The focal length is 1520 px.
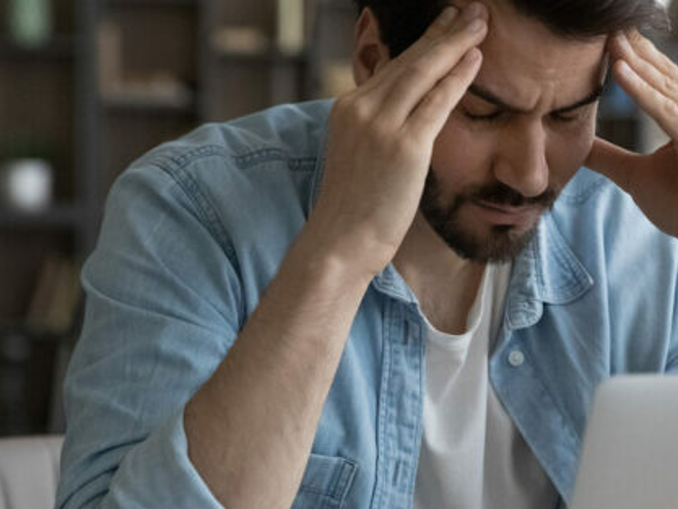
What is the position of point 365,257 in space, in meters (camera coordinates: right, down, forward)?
(0.02, 0.00, 1.21)

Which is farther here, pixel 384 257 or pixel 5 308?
pixel 5 308

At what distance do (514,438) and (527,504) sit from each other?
0.06m

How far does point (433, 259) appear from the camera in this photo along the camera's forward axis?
151 centimetres

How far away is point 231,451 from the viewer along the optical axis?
116cm

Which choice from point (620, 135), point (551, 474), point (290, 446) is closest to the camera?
point (290, 446)

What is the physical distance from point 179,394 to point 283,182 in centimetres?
29

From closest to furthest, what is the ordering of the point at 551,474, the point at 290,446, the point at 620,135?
the point at 290,446
the point at 551,474
the point at 620,135

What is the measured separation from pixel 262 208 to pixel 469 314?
0.24 meters

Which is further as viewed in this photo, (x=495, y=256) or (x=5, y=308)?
(x=5, y=308)

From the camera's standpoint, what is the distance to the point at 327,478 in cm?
136

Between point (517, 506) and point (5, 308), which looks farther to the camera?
point (5, 308)

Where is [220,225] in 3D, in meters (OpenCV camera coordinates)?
(-0.11, -0.03, 1.37)

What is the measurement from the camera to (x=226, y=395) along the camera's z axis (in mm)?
1169

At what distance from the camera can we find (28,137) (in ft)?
17.7

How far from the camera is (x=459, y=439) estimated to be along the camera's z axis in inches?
55.9

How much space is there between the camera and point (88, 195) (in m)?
5.20

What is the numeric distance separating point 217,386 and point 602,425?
1.39 ft

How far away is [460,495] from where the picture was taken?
1.40 meters

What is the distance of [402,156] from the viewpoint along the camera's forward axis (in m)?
1.22

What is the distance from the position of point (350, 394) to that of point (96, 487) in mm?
273

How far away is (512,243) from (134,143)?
412 cm

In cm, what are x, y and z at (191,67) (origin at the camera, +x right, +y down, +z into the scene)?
(-52, -66, 540)
